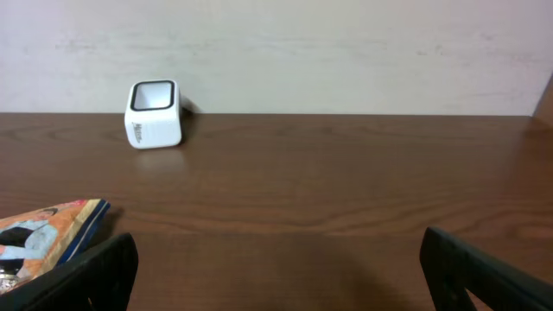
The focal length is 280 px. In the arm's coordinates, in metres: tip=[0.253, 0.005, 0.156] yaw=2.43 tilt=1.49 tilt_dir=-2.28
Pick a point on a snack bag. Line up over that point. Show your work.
Snack bag: pixel (45, 234)
Spot straight below the gripper: below the image
Gap right in the image ≈ -0.206 m
Gap up in the image ≈ 0.115 m
Image right, in the arm's axes = (cos(yaw), sin(yaw)) = (cos(2.43), sin(2.43)) = (-0.757, 0.653)
Image up, in the arm's axes = (-sin(yaw), cos(yaw)) = (-0.653, -0.757)
Move = gap right * image right + gap up * image up = -0.206 * (-0.757, 0.653) + 0.115 * (-0.653, -0.757) = (0.081, -0.222) m
New position = tip + move = (0.253, 0.005) + (0.081, -0.222) = (0.334, -0.217) m
Distance to move = sqrt(0.081^2 + (-0.222)^2) = 0.236 m
Lined up to begin with (within 0.02 m)? 0.236 >= 0.02, so no
